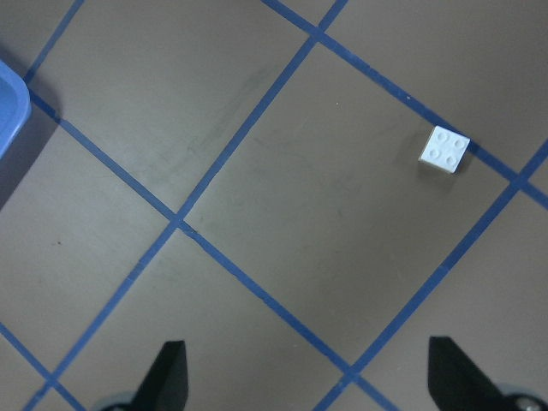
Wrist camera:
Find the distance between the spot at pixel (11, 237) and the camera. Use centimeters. 46.2 cm.
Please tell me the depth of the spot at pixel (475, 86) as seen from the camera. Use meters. 0.370 m.
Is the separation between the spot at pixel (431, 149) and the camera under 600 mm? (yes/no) Yes.
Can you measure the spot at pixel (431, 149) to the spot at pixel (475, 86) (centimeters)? 7.9 cm.
